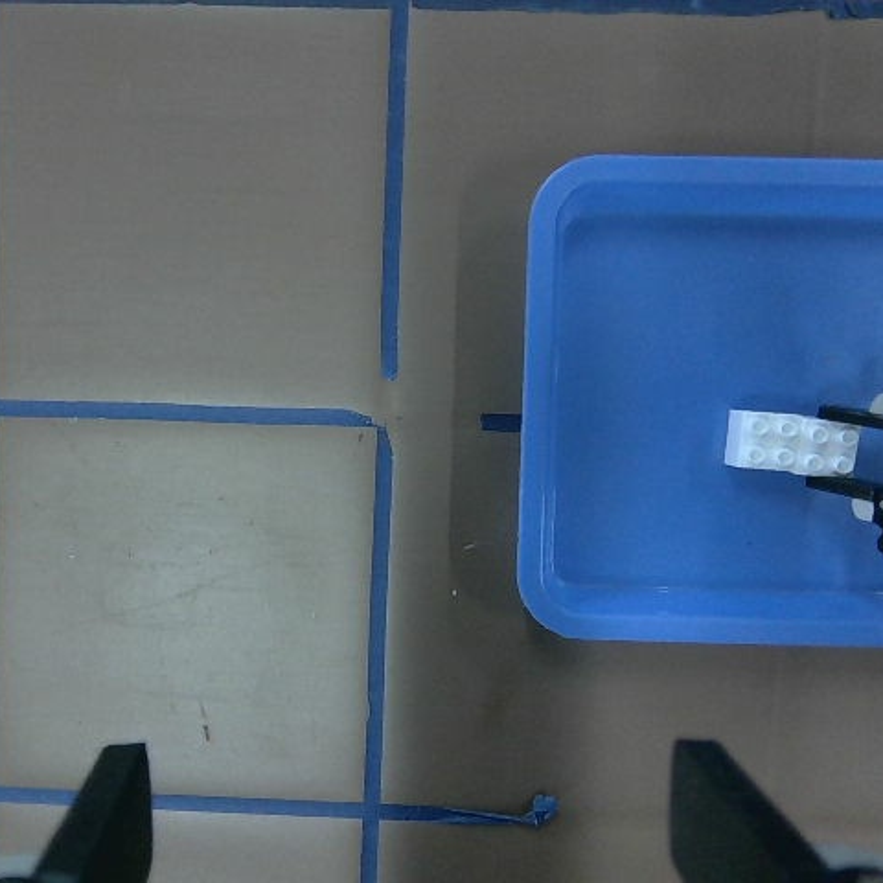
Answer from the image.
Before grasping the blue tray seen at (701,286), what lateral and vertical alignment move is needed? 7.4 in right, then 4.4 in up
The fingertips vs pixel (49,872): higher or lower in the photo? higher
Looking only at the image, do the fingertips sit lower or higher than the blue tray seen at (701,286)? lower
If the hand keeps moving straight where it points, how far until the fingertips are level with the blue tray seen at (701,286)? 13.7 in
